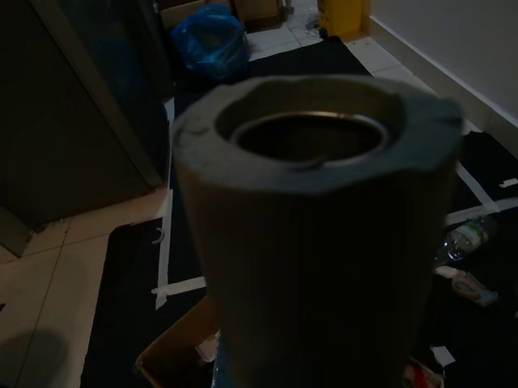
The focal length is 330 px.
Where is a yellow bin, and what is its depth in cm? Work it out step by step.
Position in the image: (338, 15)
Edges: (319, 18), (361, 18)
Size in the image = 361 − 319 = 42 px
Actual size ≈ 18.1 cm
Distance from the camera = focal length × actual size ÷ size in the image = 330 × 18.1 ÷ 42 = 142.2 cm
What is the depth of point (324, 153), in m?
0.064
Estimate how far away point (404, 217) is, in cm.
9.3
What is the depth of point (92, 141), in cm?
85.1
